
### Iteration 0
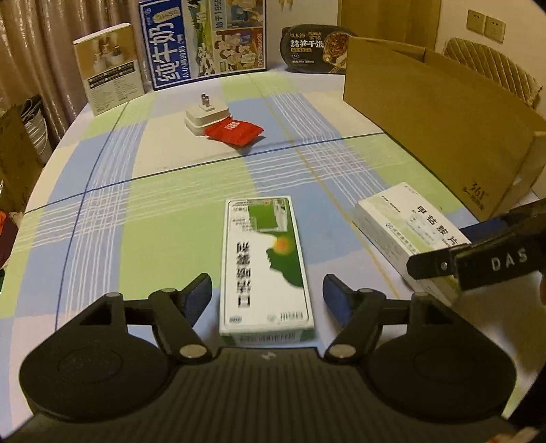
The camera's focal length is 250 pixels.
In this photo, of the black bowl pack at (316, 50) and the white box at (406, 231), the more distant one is the black bowl pack.

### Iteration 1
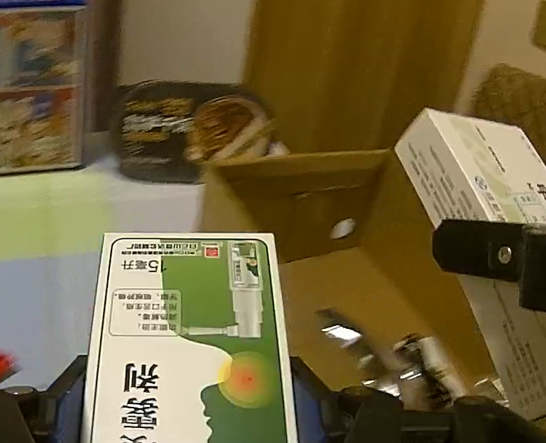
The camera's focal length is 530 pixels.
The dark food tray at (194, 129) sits 64.7 cm from the camera.
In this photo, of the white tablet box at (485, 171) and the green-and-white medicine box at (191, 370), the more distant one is the white tablet box.
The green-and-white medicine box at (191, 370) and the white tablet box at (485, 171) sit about 14.2 cm from each other.

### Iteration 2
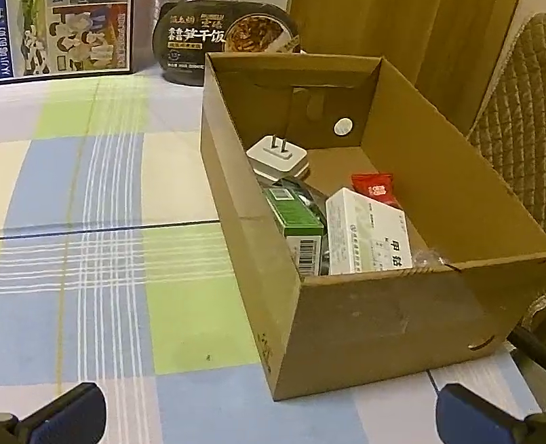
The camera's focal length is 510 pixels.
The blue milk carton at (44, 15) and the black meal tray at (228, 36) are 26.9 cm apart.
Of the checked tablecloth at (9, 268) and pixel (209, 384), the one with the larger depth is the checked tablecloth at (9, 268).
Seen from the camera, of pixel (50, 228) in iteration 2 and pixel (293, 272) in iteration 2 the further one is pixel (50, 228) in iteration 2.
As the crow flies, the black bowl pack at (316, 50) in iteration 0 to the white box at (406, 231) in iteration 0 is 51.9 cm.
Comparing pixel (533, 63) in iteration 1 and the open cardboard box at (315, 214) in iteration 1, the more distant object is pixel (533, 63) in iteration 1.
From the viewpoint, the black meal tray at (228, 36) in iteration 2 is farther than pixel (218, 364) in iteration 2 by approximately 31.2 cm.
